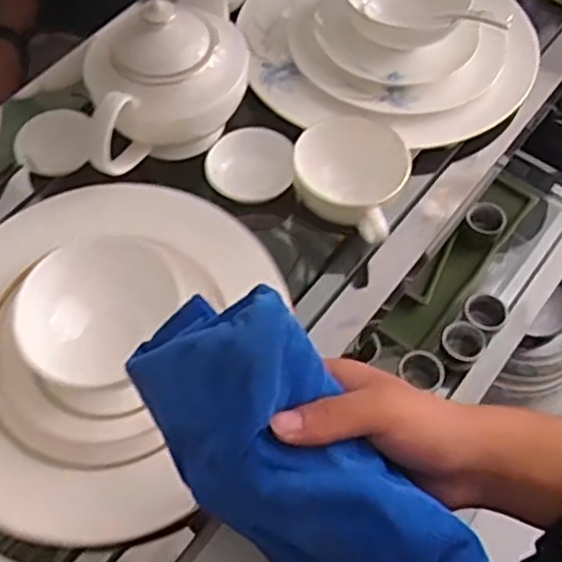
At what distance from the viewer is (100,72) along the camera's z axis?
54.6 cm

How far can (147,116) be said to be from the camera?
535 millimetres

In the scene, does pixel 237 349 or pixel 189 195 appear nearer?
pixel 237 349

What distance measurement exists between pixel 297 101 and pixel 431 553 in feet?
1.309

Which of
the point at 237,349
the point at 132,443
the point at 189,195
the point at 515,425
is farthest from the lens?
the point at 189,195

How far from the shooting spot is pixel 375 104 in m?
0.614

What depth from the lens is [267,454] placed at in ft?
1.175

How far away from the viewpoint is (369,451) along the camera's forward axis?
0.369m

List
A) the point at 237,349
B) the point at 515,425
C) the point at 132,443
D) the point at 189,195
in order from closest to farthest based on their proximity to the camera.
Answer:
the point at 237,349
the point at 515,425
the point at 132,443
the point at 189,195

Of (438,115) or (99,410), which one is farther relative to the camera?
(438,115)

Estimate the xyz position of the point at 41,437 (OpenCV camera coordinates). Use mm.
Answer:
(-159, 103, 480)

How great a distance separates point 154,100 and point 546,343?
946mm

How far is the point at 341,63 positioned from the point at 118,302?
296mm

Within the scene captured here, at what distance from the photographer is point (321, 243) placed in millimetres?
785

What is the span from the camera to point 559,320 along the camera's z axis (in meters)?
1.254

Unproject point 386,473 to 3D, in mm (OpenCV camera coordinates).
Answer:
(50, 92, 365)

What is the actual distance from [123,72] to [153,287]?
0.571 ft

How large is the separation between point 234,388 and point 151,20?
31.0cm

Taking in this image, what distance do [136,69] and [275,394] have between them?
0.299 meters

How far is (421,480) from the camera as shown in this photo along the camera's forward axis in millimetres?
382

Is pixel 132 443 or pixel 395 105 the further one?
pixel 395 105

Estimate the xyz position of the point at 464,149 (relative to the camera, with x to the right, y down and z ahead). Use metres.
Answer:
(0.159, -0.115, 0.635)

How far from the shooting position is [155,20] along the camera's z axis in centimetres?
52.3
